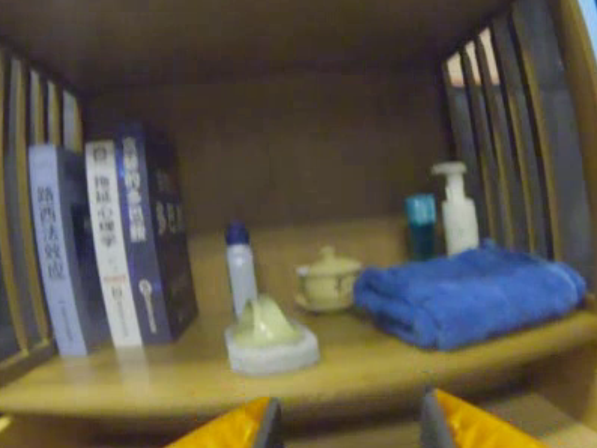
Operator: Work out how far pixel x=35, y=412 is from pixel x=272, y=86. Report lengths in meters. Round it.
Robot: It's about 0.57 meters.
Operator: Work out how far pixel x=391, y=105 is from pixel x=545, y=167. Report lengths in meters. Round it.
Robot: It's about 0.31 meters.
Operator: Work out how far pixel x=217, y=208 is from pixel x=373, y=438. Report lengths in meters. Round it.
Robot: It's about 0.41 meters.
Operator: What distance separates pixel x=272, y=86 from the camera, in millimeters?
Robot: 694 millimeters, roughly.
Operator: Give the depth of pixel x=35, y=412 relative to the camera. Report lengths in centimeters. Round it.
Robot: Close to 32 centimeters.
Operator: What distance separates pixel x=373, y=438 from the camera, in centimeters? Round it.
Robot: 45 centimeters from the camera.
